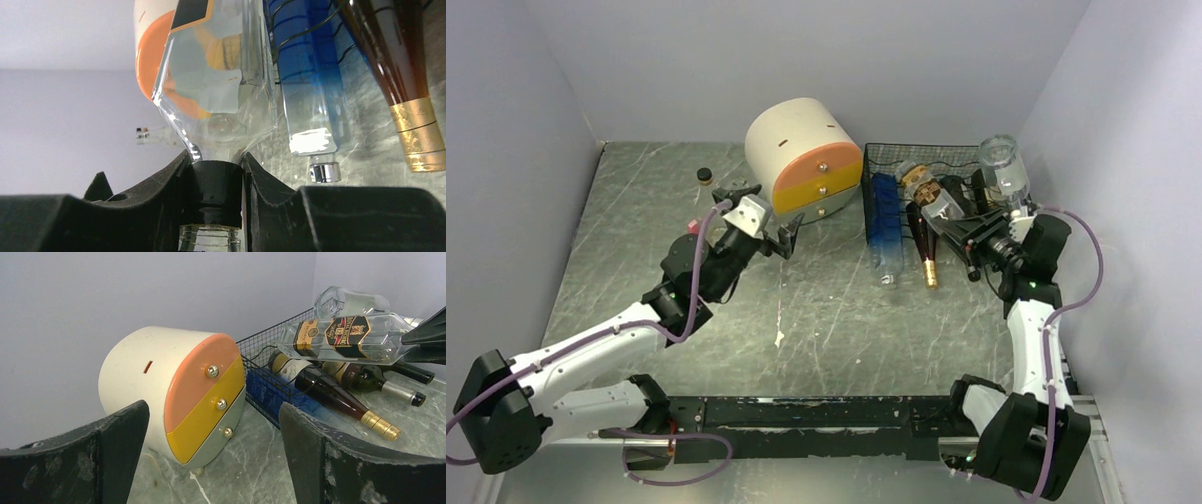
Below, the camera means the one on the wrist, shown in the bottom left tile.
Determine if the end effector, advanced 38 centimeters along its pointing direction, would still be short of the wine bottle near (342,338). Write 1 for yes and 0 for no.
0
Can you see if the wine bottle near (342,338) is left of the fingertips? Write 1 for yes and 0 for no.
0
